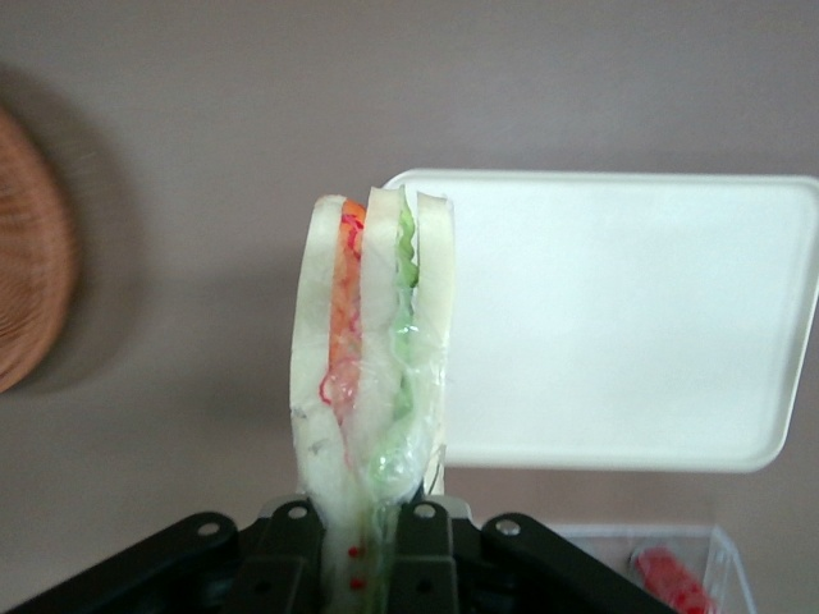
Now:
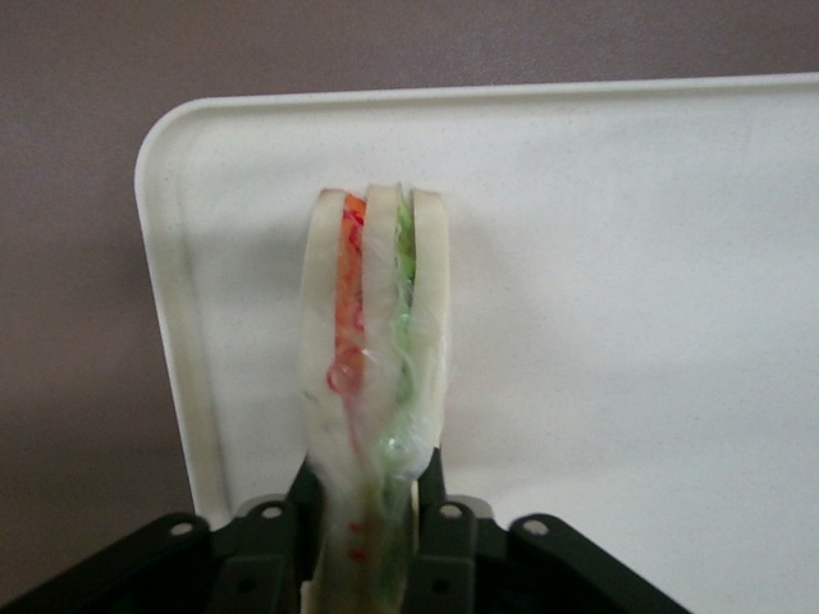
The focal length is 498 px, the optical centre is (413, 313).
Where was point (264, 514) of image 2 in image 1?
on the gripper
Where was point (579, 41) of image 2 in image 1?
[580, 153]
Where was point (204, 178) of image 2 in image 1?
hidden
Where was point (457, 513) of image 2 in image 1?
on the gripper
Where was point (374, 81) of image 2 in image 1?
[487, 165]
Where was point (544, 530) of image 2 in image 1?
on the gripper
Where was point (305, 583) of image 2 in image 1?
on the gripper
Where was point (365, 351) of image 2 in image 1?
moved
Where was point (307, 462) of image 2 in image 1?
on the gripper
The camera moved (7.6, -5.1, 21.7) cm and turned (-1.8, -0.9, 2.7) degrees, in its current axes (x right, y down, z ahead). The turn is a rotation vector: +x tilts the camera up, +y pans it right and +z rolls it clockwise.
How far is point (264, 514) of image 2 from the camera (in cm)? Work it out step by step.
Match in image 1: it moves with the camera, so can't triangulate
Estimated depth ≈ 11.6 cm
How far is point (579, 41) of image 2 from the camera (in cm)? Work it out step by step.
Match in image 1: (580, 153)
Lens distortion: small
With the camera's turn undone = (580, 153) rotated by (1.8, 0.9, -2.7) degrees = (582, 127)
Parallax in y = 127 - 41 = 86 px
Pixels from centre = 127 - 313 = -186 px
Depth = (focal length · move down - pixels from centre · move ahead) / parallax = (498 · (-5.1) - (-186) · 21.7) / 86 = (-2539.8 - (-4036.2)) / 86 = 1496.4 / 86 = 17.4 cm
